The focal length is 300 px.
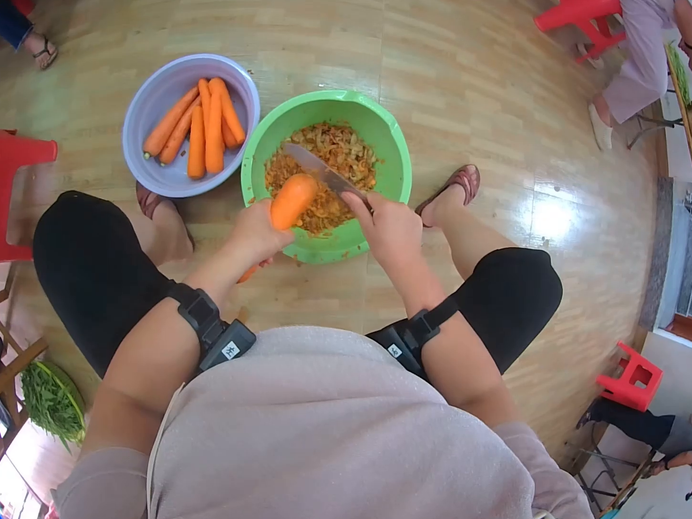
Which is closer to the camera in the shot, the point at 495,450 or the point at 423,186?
the point at 495,450

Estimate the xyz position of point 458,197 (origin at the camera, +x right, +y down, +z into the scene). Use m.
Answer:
(0.276, -0.153, 0.677)

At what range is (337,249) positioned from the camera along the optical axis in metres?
0.59

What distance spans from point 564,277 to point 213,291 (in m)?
1.27

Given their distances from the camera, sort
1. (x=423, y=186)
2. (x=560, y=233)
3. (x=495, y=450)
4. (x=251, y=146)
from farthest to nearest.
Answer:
(x=560, y=233)
(x=423, y=186)
(x=251, y=146)
(x=495, y=450)

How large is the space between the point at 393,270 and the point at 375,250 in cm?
3.3

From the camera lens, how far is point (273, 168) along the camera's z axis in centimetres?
62.3

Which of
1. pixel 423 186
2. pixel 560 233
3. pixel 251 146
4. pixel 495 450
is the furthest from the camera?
pixel 560 233

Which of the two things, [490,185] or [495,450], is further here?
[490,185]

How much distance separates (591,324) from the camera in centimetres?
114.9

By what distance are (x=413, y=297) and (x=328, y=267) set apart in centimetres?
39.9

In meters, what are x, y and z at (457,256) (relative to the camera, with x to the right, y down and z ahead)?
(0.217, -0.007, 0.548)

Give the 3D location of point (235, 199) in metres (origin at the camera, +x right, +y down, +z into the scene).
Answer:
(-0.252, -0.134, 0.625)

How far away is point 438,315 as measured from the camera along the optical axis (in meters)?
0.34

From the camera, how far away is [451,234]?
0.59 metres

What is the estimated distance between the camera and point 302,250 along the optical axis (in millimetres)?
561

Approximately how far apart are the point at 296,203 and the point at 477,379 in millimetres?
319

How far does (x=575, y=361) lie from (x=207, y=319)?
1736 millimetres

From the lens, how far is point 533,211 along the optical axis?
87.1cm

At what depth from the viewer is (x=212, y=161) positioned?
0.54 meters

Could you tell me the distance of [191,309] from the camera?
0.25 m

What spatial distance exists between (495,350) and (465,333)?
11.8cm

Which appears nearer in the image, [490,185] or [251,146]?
[251,146]
